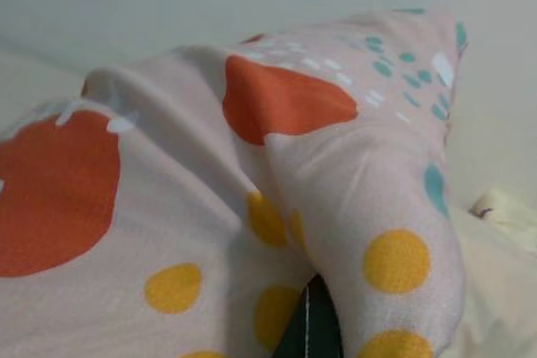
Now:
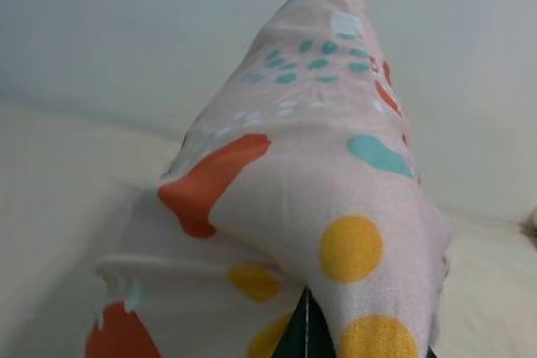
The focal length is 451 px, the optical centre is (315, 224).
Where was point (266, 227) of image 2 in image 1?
moved
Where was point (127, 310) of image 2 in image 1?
moved
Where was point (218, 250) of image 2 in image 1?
moved
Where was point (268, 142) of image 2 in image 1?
moved
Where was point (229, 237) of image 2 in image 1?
moved
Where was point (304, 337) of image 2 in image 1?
on the gripper
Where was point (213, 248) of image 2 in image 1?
moved
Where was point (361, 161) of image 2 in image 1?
moved
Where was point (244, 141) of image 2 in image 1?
moved
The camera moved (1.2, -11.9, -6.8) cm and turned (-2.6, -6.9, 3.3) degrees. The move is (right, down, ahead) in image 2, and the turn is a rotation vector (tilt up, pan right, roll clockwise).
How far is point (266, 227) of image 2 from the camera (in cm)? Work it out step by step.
Same point in image 1: it moved, so can't triangulate
Estimated depth: about 11.0 cm
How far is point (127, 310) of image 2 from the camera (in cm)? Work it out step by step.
Same point in image 1: it moved, so can't triangulate
Estimated depth: about 20.6 cm
